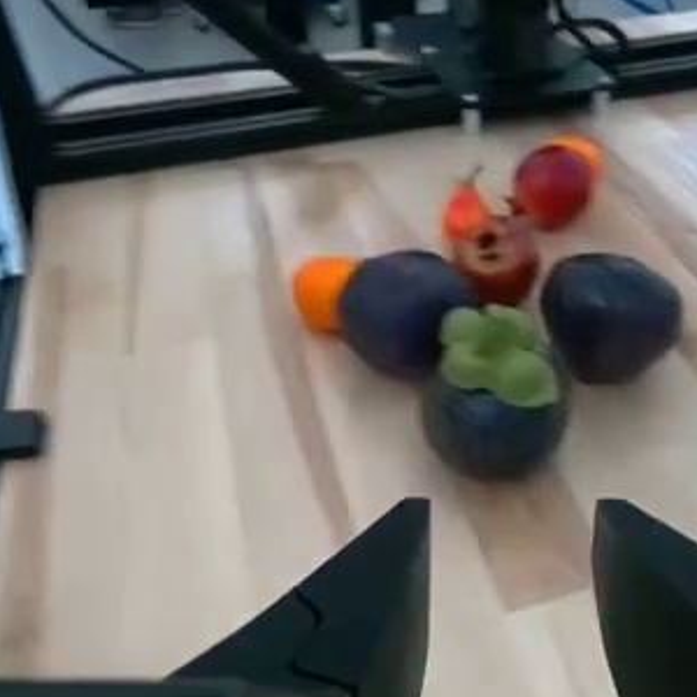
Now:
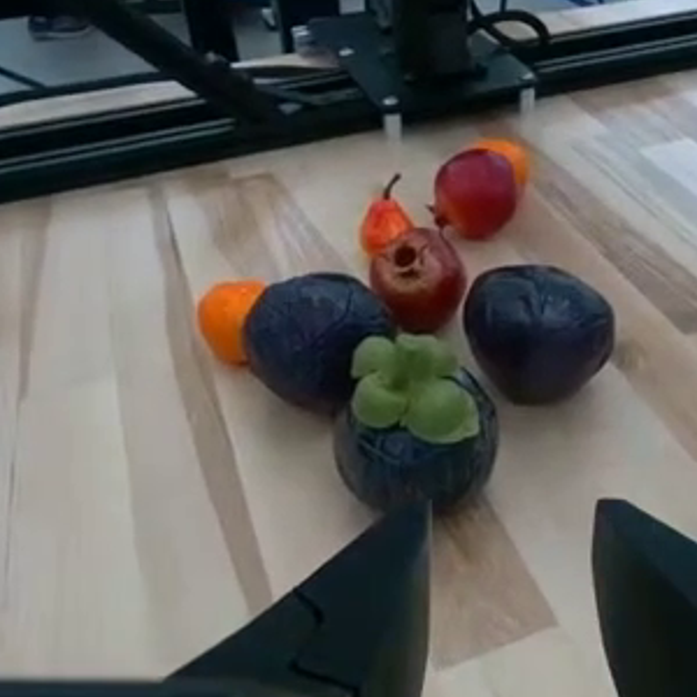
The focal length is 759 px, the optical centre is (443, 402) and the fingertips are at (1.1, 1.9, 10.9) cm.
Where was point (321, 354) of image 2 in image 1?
[410, 323]
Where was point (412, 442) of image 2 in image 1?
[496, 405]
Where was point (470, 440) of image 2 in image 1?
[549, 406]
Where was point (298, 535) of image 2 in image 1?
[382, 482]
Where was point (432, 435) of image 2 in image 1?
[516, 399]
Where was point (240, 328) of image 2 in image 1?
[333, 298]
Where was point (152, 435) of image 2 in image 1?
[248, 390]
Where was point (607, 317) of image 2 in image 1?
[677, 306]
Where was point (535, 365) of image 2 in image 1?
[605, 347]
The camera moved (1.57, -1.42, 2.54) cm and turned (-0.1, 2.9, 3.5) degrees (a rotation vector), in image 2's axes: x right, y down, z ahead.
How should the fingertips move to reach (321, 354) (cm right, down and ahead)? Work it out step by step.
In image 1: (410, 323)
Lens distortion: small
With the camera's turn undone = (410, 323) rotated by (0.1, -2.9, -3.5) degrees = (367, 325)
Disparity in x = 367 - 321 = 46 px
Pixels from centre = 367 - 443 = -76 px
Depth = (focal length * move right - pixels from centre * move ahead) / disparity = (759 * 1.57 - (-76) * 2.54) / 46 = (1191.63 - (-193.04)) / 46 = 1384.67 / 46 = 30.1 cm
Right of the camera = (x - centre x) * depth / focal length = (321 - 443) * 30.1 / 759 = -4.8 cm
Down from the camera = (y - centre y) * depth / focal length = (354 - 402) * 30.1 / 759 = -1.9 cm
Offset = (right, down, depth) - fingertips = (-4.8, -1.9, 30.1) - (1.1, 1.9, 10.9) = (-5.9, -3.8, 19.2) cm
Would closing now pinch that exact spot? no
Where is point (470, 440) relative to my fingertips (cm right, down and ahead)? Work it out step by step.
In image 1: (549, 406)
Lens distortion: small
With the camera's turn undone = (549, 406) rotated by (0.1, -2.9, -3.5) degrees = (510, 399)
Disparity in y = 399 - 440 = -41 px
Pixels from centre = 399 - 402 = -3 px
Depth = (focal length * move down - pixels from centre * move ahead) / disparity = (759 * (-1.42) - (-3) * 2.54) / (-41) = (-1077.78 - (-7.62)) / (-41) = -1070.16 / (-41) = 26.1 cm
Right of the camera = (x - centre x) * depth / focal length = (470 - 443) * 26.1 / 759 = 0.9 cm
Down from the camera = (y - centre y) * depth / focal length = (440 - 402) * 26.1 / 759 = 1.3 cm
Offset = (right, down, depth) - fingertips = (0.9, 1.3, 26.1) - (1.1, 1.9, 10.9) = (-0.2, -0.6, 15.2) cm
Would closing now pinch that exact spot? no
